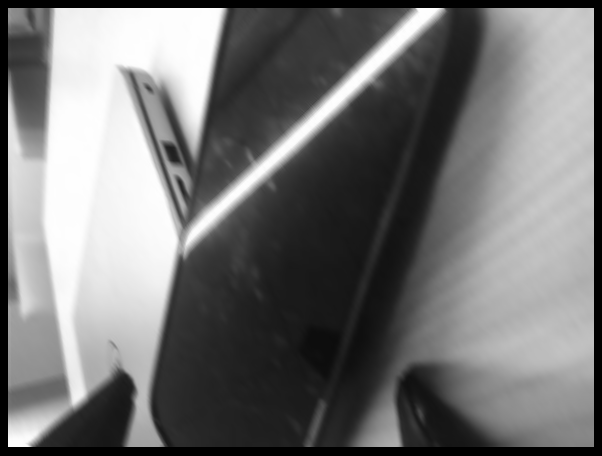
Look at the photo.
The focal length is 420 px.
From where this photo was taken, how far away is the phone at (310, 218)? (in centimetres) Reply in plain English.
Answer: Its depth is about 10.1 centimeters.
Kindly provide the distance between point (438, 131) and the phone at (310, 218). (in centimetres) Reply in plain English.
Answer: Somewhere around 3.5 centimeters.
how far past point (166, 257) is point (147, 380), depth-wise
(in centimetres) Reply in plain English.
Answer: 4.0 centimeters.
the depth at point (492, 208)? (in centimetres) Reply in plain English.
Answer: Approximately 8.2 centimeters.
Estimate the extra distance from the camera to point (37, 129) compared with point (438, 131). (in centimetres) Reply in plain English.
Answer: The gap is 173.1 centimeters.
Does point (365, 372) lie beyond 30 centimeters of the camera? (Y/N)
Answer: N.
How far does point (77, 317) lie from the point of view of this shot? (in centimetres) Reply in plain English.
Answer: Point (77, 317) sits about 39.7 centimeters away.
